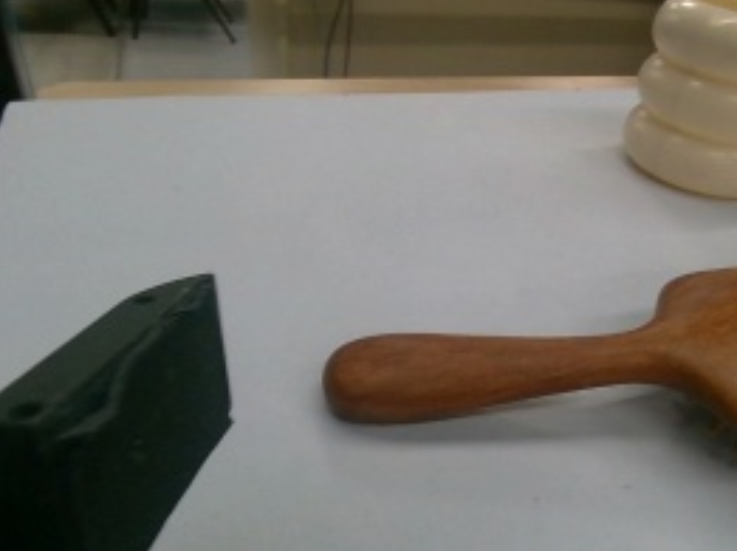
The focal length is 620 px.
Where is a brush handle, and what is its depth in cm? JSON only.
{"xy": [399, 380], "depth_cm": 18.4}
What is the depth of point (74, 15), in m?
3.09
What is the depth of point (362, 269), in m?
0.26
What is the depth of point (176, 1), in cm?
349.8
